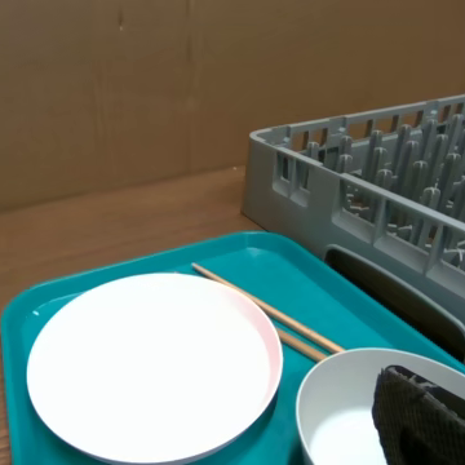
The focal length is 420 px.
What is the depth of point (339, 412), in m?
0.27
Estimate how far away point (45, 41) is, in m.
0.52
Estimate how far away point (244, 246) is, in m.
0.47
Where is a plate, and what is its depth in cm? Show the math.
Position in the image: (155, 361)
Endpoints: (27, 368), (280, 368)
Span in pixels = 280 - 27 = 253 px
Physical span ≈ 17.9 cm
Depth = focal length × physical span / span in pixels = 420 × 17.9 / 253 = 29.7 cm
